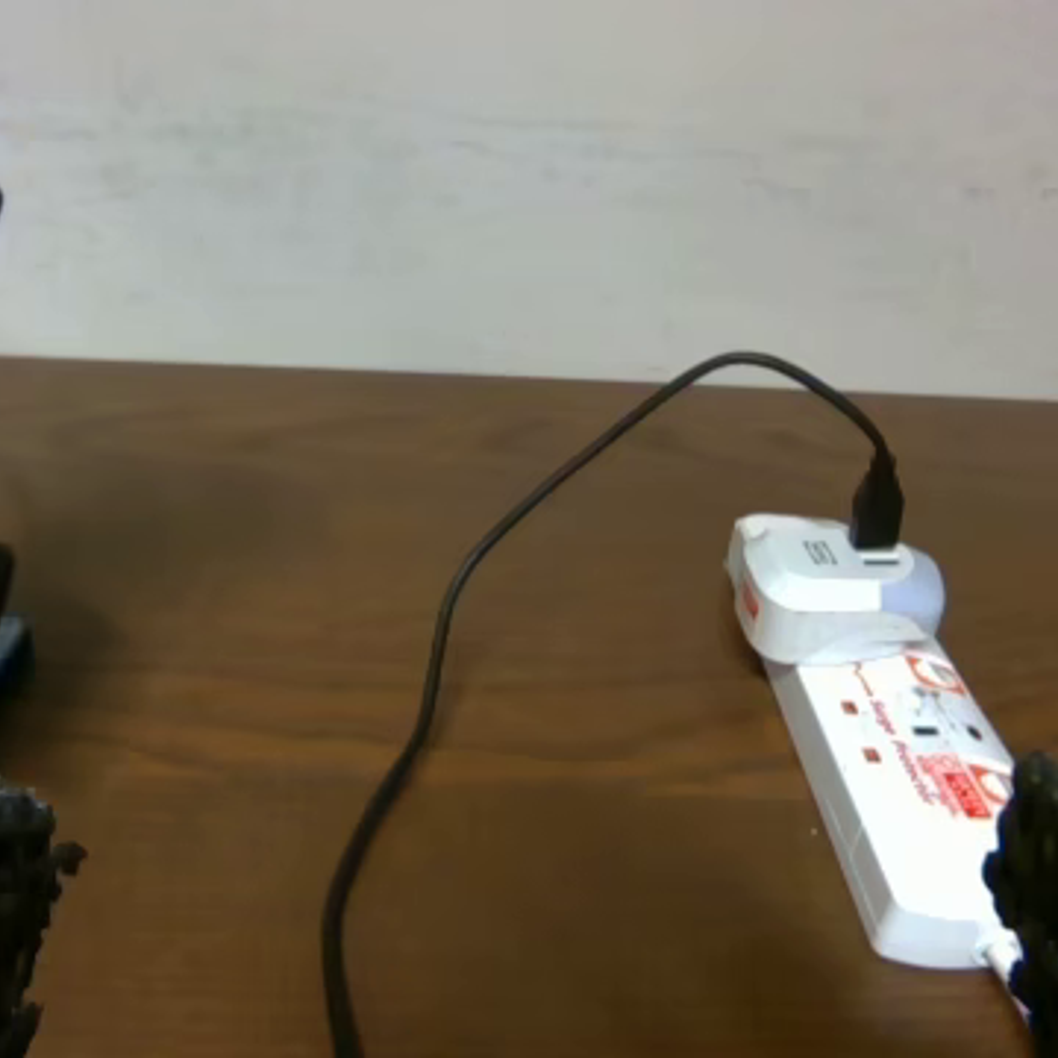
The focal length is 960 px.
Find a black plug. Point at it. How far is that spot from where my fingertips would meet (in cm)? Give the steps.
Where the fingertips would meet: pixel (494, 875), depth ≈ 9.5 cm
Black plug: pixel (880, 495), depth ≈ 33.4 cm
Ahead = object depth − fingertip depth = 33.4 − 9.5 = 23.9 cm
Right of the fingertips ≈ 13.5 cm
Down from the fingertips ≈ -4.5 cm
Distance = √(ahead² + right² + down²) = √(23.9² + 13.5² + (-4.5)²) = 27.8 cm
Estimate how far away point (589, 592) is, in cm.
41.6
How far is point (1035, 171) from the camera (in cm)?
54.2
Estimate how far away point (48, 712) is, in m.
0.339
